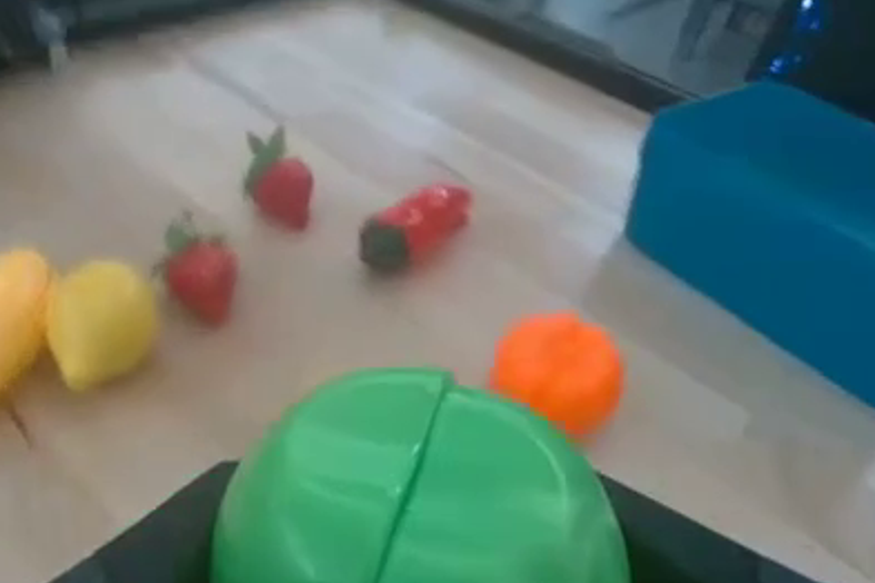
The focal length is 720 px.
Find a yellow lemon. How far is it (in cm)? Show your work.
Location: (101, 317)
Edge pixels: (79, 267), (125, 373)
Size in the image = √((125 − 79)² + (373 − 267)²) = 116 px
Real size ≈ 4.7 cm
Depth = focal length × real size / size in the image = 720 × 4.7 / 116 = 29.2 cm
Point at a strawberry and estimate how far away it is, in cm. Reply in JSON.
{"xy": [279, 176], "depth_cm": 38.6}
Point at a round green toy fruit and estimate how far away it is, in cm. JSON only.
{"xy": [424, 564], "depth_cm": 7.0}
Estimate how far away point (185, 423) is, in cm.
29.3
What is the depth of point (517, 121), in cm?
50.8
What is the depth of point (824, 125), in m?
0.404
